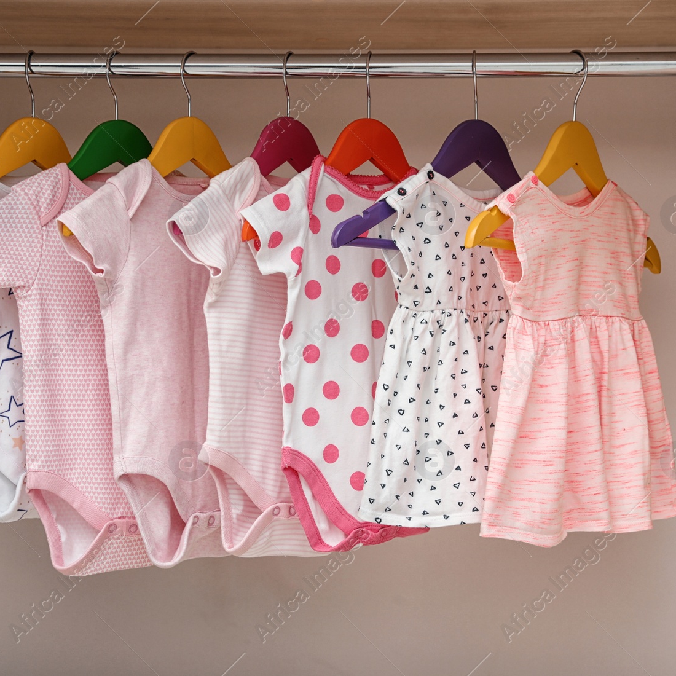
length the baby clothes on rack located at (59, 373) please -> 0.388 meters.
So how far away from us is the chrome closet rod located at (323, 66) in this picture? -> 1.098 meters.
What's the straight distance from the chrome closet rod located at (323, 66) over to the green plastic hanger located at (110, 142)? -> 0.231 meters.
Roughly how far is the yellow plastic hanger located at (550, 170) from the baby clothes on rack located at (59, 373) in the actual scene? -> 0.519 meters.
